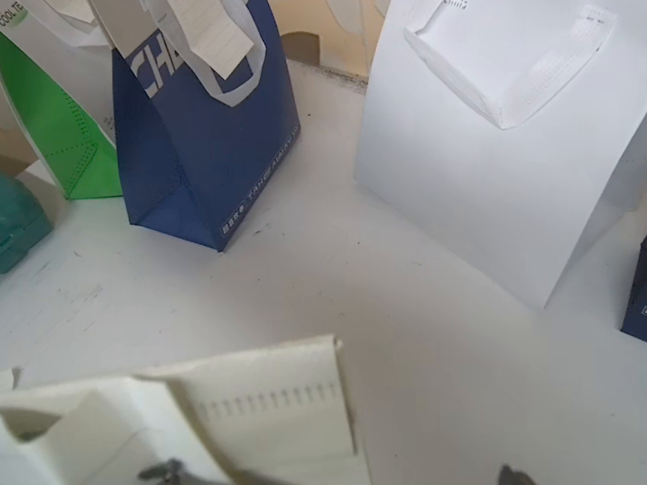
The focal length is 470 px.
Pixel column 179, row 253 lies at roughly 48.4 centimeters from the camera.
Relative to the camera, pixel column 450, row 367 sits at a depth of 37.8 centimeters.
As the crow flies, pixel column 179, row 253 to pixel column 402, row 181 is 23.3 centimeters.
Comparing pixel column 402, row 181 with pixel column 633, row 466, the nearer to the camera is pixel column 633, row 466.
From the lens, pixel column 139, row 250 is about 49.4 centimeters away.
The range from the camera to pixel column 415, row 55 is 40.4 centimeters.
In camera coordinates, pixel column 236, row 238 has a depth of 48.9 centimeters.
